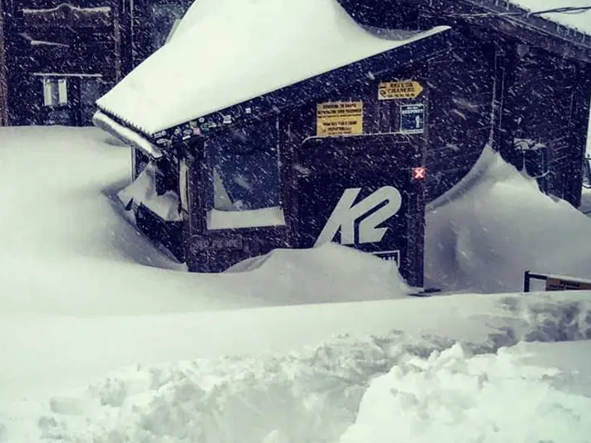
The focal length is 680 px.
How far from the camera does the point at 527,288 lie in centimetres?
1038

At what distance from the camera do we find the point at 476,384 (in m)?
4.83

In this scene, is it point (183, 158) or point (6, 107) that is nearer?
point (183, 158)

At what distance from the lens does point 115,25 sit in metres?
19.7

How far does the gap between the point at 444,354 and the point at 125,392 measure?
8.21ft

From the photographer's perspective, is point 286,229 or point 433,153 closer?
point 286,229

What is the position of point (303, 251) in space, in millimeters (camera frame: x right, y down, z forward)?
(122, 476, 10796)

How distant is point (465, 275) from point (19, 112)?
15.3 m

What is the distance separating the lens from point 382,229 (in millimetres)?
11629

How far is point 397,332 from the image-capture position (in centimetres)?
629

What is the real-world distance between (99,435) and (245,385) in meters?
1.13

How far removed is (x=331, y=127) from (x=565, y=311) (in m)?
5.02

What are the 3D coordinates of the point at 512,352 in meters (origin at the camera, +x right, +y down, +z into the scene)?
(1.73, 1.04, 5.51)

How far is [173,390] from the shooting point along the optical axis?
475 cm

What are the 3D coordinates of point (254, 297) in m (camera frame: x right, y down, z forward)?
(-0.59, 1.08, 9.58)

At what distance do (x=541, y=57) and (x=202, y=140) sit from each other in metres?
8.67

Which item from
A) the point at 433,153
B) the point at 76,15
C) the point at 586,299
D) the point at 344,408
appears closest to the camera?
the point at 344,408

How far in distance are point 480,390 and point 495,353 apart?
127cm

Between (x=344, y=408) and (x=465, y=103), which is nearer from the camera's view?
(x=344, y=408)

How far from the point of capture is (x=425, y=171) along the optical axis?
11.5 meters

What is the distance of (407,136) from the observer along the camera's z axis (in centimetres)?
1127

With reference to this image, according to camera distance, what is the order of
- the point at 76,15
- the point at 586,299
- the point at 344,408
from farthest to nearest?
the point at 76,15, the point at 586,299, the point at 344,408

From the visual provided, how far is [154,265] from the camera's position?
11062 mm
